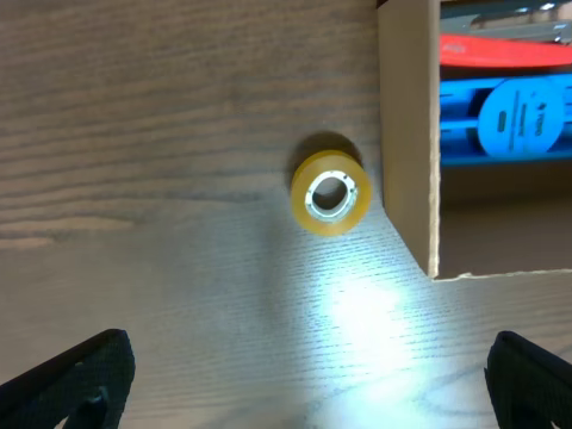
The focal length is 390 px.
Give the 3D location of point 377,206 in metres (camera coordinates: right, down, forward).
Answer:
(0.066, -0.006, 0.278)

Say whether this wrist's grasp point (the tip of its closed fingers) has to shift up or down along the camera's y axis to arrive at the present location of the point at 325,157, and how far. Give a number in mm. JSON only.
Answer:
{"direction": "up", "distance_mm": 70}

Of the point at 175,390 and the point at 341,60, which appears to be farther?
the point at 175,390

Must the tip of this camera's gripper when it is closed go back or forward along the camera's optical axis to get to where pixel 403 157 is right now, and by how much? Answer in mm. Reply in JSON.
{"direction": "forward", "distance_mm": 116}

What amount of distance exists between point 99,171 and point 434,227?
22.0 cm

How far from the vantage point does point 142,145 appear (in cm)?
26.3

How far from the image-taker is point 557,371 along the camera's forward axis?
0.068 meters

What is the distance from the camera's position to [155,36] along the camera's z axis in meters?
0.240

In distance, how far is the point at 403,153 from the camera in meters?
0.210

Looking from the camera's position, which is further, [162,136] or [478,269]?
[162,136]

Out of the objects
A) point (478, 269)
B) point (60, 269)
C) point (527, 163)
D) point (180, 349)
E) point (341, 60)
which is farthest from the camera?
point (180, 349)

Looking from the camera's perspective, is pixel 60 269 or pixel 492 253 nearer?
pixel 492 253

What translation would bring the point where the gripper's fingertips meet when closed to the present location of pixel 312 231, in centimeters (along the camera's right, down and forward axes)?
(1.4, -2.2, 16.9)

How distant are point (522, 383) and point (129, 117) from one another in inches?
10.03

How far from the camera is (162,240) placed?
0.943 feet

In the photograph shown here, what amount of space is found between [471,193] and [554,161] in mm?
63

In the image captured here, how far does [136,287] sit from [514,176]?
0.292m

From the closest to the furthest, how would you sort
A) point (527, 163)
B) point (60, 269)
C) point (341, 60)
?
point (341, 60) → point (527, 163) → point (60, 269)

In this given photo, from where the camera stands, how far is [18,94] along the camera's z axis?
25.3 centimetres

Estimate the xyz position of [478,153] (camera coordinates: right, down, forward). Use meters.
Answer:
(0.125, -0.040, 0.243)

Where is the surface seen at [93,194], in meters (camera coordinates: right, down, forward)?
(-0.133, -0.014, 0.276)

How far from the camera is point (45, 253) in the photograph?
292 millimetres

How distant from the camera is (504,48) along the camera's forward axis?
0.219 meters

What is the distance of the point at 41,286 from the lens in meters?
0.301

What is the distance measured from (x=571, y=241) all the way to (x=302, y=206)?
0.157 meters

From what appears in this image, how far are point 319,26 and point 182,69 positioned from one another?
9.0cm

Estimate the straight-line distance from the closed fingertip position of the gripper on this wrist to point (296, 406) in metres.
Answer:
0.284
